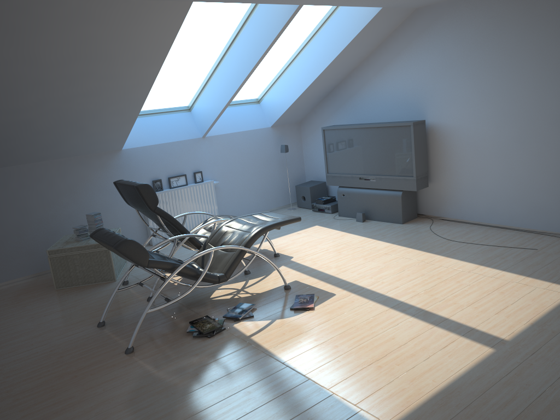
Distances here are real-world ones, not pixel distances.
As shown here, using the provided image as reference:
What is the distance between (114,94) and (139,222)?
2325 millimetres

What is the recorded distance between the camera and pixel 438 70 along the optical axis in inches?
257

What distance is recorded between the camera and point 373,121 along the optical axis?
7623 mm

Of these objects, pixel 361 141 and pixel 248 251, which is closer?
pixel 248 251

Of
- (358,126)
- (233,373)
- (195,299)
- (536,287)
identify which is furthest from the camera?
(358,126)

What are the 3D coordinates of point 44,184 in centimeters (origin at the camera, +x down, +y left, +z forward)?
(-34, 316, 649)

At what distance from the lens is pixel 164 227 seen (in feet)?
17.4

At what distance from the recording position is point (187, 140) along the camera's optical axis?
770 centimetres

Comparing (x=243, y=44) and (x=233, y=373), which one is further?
(x=243, y=44)

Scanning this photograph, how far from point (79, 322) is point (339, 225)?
3920 mm

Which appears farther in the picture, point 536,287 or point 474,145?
point 474,145

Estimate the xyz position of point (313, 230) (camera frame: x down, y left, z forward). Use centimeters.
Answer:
(31, -49, 723)

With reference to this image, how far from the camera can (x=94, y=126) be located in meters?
6.12

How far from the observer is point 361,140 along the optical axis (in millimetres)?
7278

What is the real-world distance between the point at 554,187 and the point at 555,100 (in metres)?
1.00

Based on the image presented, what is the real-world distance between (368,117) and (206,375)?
5.26m

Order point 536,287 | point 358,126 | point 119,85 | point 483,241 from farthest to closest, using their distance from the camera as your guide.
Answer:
point 358,126 → point 483,241 → point 119,85 → point 536,287

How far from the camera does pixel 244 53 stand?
21.0 ft

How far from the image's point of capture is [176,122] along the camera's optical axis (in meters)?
7.73

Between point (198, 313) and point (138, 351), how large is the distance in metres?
0.77

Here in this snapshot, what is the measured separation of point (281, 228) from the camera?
7569 millimetres

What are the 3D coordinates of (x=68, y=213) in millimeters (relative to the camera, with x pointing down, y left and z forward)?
(42, 2931, 6725)

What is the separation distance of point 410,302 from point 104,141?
4.57 metres
